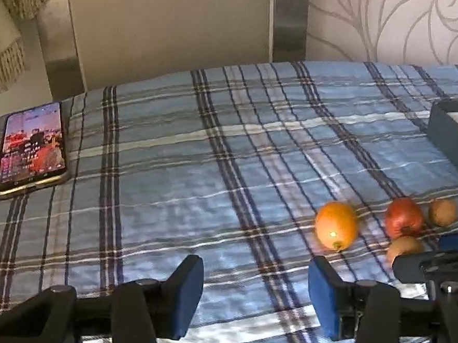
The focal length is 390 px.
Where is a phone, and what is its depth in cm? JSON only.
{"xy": [31, 154], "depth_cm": 34.0}
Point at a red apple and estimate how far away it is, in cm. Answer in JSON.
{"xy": [402, 217], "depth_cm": 26.0}
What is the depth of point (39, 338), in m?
0.07
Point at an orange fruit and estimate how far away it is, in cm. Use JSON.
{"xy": [336, 222], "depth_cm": 25.4}
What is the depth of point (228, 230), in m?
0.28
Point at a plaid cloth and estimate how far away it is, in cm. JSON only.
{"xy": [221, 166], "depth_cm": 34.2}
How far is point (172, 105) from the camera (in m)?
0.41
